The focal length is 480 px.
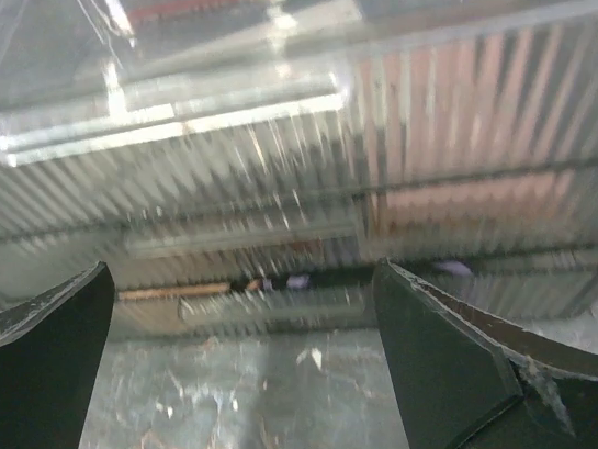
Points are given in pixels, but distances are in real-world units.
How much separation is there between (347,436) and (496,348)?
132 millimetres

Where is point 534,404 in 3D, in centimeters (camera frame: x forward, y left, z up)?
(7.1, -3.3, -2.5)

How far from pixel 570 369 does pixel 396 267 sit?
6.8 centimetres

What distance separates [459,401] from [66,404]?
3.39 inches

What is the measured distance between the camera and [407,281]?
127 millimetres

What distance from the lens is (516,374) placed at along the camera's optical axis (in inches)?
3.00

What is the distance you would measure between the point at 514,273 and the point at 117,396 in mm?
180

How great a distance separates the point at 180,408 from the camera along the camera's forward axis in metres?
0.21

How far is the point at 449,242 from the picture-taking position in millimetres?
145

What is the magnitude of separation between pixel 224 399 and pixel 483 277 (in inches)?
4.88

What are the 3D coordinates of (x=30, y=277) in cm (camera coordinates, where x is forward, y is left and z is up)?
(16.6, 10.0, -2.0)

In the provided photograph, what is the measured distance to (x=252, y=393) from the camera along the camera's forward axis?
0.21 meters

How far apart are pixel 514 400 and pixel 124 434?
0.623 ft

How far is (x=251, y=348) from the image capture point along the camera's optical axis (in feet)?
0.73

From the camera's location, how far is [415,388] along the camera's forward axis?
118mm

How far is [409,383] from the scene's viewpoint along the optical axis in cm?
12.1

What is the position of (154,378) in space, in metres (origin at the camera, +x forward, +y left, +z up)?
(0.222, 0.070, -0.074)

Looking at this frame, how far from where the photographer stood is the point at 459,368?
0.309 ft
